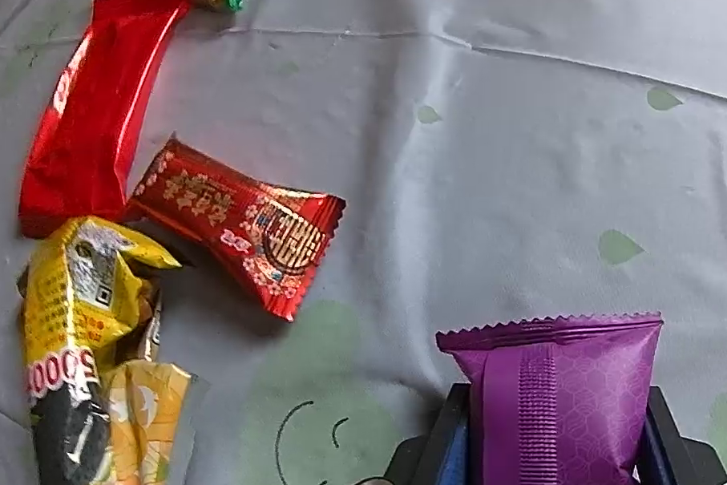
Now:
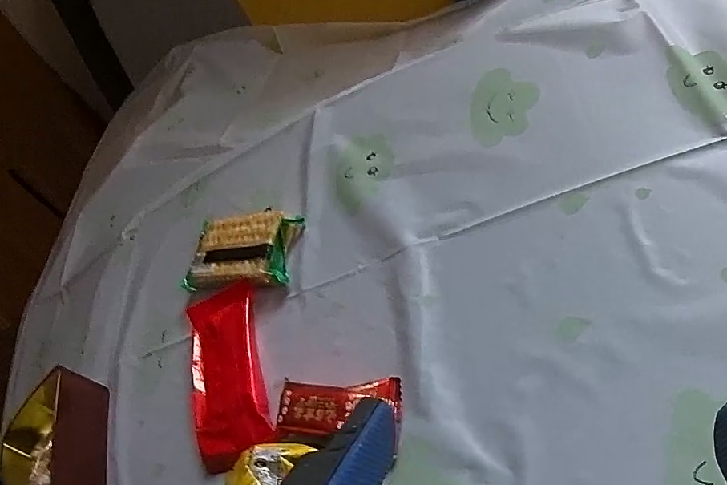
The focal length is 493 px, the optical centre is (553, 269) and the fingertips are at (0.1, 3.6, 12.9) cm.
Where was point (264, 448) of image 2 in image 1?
[100, 227]
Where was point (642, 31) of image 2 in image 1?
out of view
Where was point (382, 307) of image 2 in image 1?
[357, 95]
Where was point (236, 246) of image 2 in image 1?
out of view
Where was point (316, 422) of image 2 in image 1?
[191, 215]
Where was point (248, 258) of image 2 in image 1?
out of view
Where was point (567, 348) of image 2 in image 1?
[603, 271]
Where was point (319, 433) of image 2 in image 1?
[189, 236]
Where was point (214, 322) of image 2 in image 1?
[118, 26]
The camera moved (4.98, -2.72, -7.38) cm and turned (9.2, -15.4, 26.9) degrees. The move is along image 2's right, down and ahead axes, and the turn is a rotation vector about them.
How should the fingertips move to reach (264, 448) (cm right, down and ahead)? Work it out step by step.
In image 1: (100, 227)
Lens distortion: too large to triangulate
Estimated depth ≈ 19.3 cm
Right of the camera ≈ -13.7 cm
Down from the camera ≈ 8.5 cm
Offset = (right, down, depth) − fingertips = (-13.7, 8.5, 19.3) − (0.1, 3.6, 12.9) = (-13.8, 4.9, 6.4) cm
If I closed now, would that point be between the fingertips? no
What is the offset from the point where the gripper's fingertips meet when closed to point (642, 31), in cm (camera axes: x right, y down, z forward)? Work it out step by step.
In image 1: out of view, so can't triangulate
Estimated depth ≈ 29.4 cm
Right of the camera ≈ 5.8 cm
Down from the camera ≈ -15.7 cm
Offset = (right, down, depth) − fingertips = (5.8, -15.7, 29.4) − (0.1, 3.6, 12.9) = (5.7, -19.3, 16.5) cm
If I closed now, would that point be between the fingertips? no
